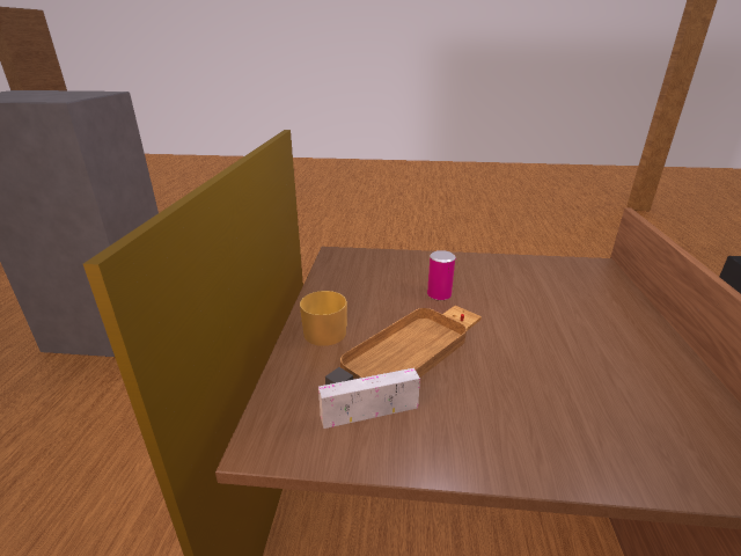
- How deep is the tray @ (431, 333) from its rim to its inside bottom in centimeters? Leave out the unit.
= 3.0
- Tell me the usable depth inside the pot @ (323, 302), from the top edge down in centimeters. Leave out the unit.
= 8.0
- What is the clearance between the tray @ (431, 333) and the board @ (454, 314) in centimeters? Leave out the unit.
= 1.8
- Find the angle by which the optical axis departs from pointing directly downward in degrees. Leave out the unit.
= 62
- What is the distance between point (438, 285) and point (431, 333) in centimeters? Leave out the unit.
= 15.9
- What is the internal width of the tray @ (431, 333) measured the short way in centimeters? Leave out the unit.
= 13.7
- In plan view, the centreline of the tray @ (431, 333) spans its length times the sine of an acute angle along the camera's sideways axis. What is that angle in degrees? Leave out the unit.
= 44
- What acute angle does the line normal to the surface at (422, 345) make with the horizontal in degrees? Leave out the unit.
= 90
